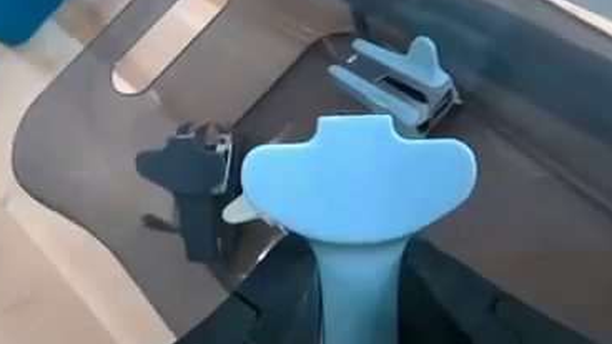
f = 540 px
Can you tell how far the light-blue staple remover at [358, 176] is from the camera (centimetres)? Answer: Depth: 8.9 centimetres.
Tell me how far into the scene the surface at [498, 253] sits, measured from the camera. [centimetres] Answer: 19.9 centimetres or so.
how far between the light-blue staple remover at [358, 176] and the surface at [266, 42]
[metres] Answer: Around 0.184 metres, point to point.
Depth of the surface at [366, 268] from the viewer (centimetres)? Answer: Around 9.1 centimetres.
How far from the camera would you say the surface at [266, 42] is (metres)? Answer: Roughly 0.260 metres.
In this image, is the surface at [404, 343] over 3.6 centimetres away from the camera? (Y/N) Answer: Y
